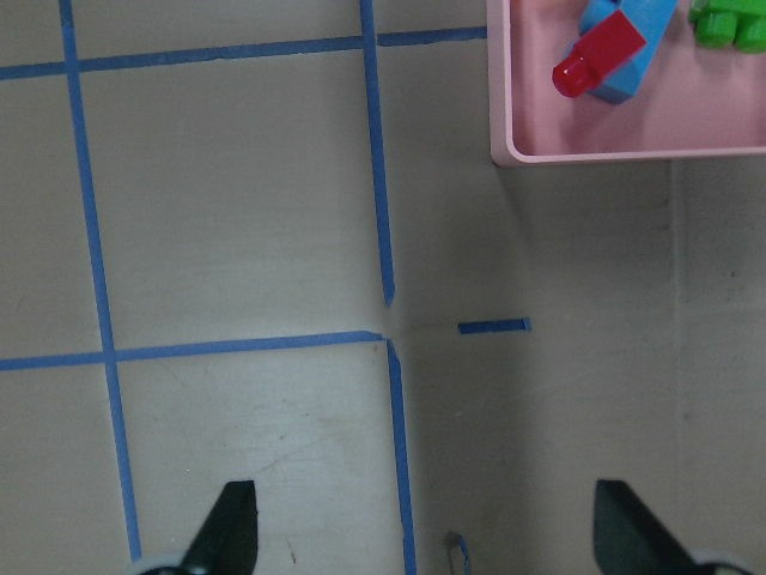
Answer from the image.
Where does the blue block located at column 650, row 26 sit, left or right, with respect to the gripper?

right

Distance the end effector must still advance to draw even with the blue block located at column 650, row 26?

about 0.274 metres

